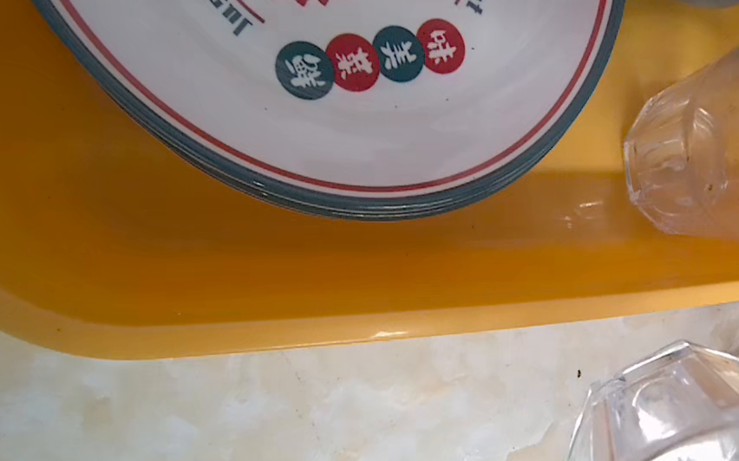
The real-world distance between the spot at pixel (711, 190) and the spot at pixel (530, 129) is approximately 7.8 cm.
The real-world distance between the spot at pixel (732, 92) and the spot at pixel (221, 89) is approximately 17.5 cm.
The real-world distance between the spot at pixel (510, 457) and the spot at pixel (709, 111) is approximately 16.4 cm.
The spot at pixel (221, 89) appears at a camera distance of 20.9 cm.
